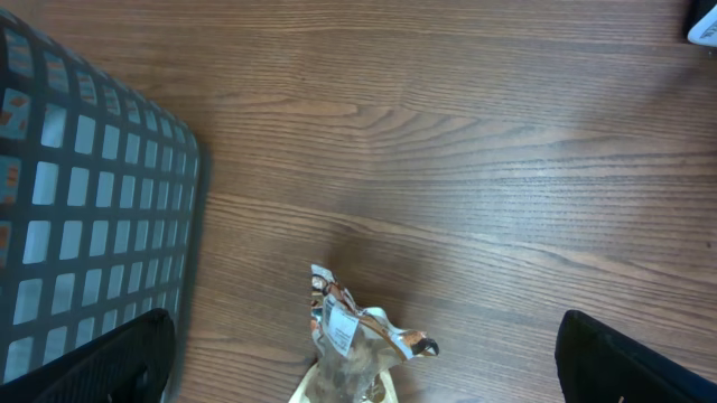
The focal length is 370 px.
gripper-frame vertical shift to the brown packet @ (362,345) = 16.9 centimeters down
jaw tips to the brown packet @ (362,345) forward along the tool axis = 15.0 centimeters
